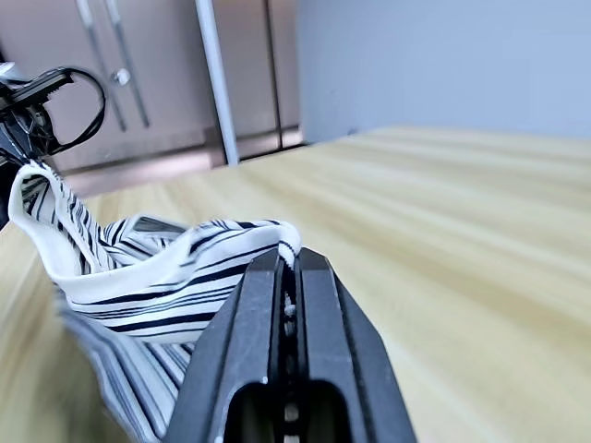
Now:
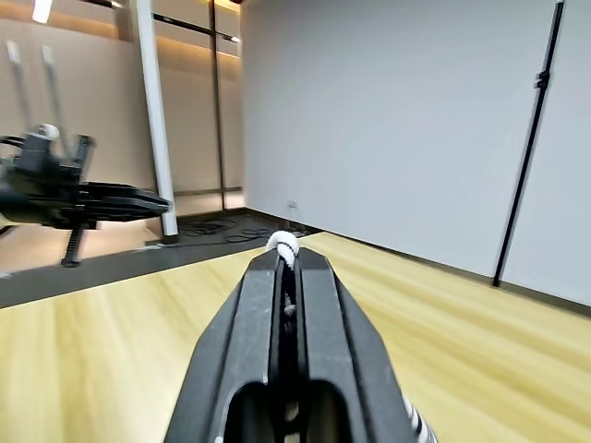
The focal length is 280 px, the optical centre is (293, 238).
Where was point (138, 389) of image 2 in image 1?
[243, 221]
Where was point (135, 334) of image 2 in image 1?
[230, 198]
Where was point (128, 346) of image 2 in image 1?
[227, 204]
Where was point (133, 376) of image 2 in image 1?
[236, 216]
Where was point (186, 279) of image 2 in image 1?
[263, 168]
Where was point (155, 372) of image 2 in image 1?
[253, 213]
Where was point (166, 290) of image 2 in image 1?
[248, 175]
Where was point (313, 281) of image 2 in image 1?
on the gripper
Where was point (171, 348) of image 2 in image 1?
[262, 202]
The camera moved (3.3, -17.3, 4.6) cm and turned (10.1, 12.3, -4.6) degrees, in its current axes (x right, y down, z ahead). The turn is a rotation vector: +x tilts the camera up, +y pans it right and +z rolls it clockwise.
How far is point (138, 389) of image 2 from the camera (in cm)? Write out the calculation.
In image 1: (243, 221)
Lens distortion: small
With the camera's turn undone = (243, 221) rotated by (-10.1, -12.3, 4.6) degrees = (177, 264)
Parallax in y = 264 - 389 = -125 px
Pixels from centre = 264 - 238 = 26 px
Depth = (focal length * move down - pixels from centre * move ahead) / parallax = (280 * (-17.3) - 26 * 4.6) / (-125) = (-4844 - 119.6) / (-125) = -4963.6 / (-125) = 39.7 cm
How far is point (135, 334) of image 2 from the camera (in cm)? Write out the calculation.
In image 1: (230, 198)
Lens distortion: small
With the camera's turn undone = (230, 198) rotated by (-10.1, -12.3, 4.6) degrees = (165, 239)
Parallax in y = 239 - 334 = -95 px
Pixels from centre = 239 - 238 = 1 px
Depth = (focal length * move down - pixels from centre * move ahead) / parallax = (280 * (-17.3) - 1 * 4.6) / (-95) = (-4844 - 4.6) / (-95) = -4848.6 / (-95) = 51.0 cm
